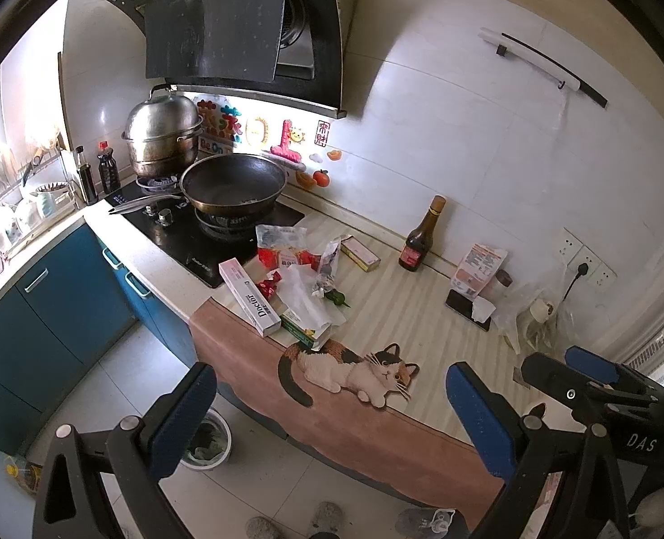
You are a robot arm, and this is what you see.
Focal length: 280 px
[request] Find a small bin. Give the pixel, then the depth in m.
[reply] (204,440), 0.899 m
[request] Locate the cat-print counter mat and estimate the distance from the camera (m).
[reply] (396,318), 0.642 m
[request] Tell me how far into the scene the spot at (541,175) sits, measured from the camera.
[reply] Roughly 0.530 m.
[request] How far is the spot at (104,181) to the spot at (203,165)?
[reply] Roughly 0.518 m.
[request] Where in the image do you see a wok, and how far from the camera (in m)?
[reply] (234,188), 0.750 m
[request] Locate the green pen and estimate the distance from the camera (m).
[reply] I don't see a green pen.
